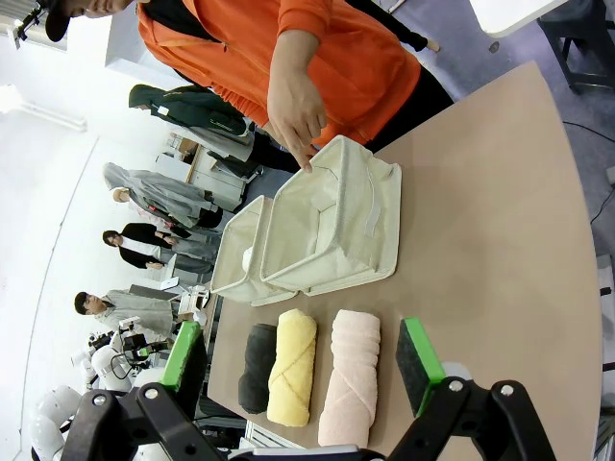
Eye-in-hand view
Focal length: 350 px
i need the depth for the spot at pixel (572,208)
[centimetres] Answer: 31.6 centimetres.
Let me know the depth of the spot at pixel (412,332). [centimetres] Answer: 12.1 centimetres.
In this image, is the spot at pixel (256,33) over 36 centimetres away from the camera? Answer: Yes.
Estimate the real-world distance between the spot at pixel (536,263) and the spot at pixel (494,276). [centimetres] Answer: 6.0 centimetres.
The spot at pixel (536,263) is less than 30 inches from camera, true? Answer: Yes.
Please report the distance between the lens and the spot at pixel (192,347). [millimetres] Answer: 120 millimetres.
